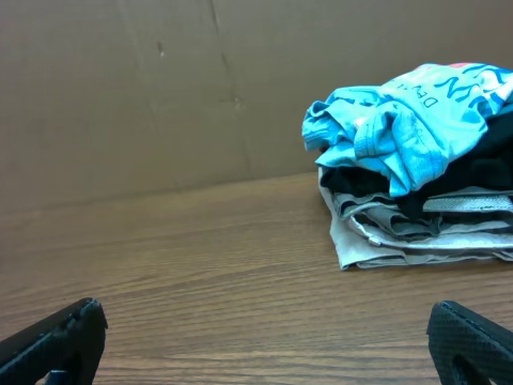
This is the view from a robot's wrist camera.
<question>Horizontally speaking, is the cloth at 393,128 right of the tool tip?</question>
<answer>yes</answer>
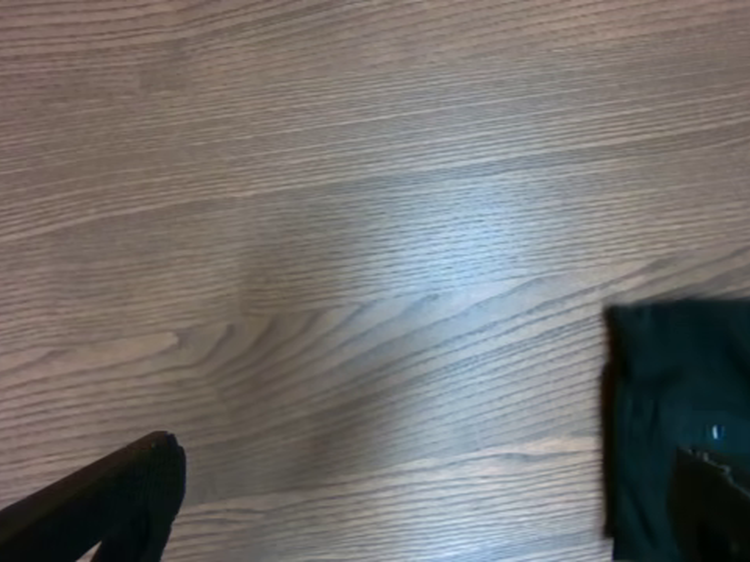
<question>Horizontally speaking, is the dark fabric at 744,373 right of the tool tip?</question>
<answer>yes</answer>
